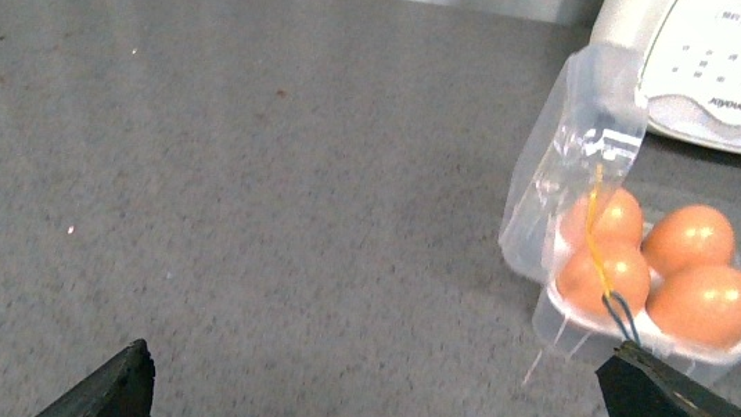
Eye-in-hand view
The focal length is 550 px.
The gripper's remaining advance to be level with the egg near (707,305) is 0.13 m.
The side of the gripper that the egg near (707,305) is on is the right.
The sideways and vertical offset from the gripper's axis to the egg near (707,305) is 0.17 m right and 0.08 m down.
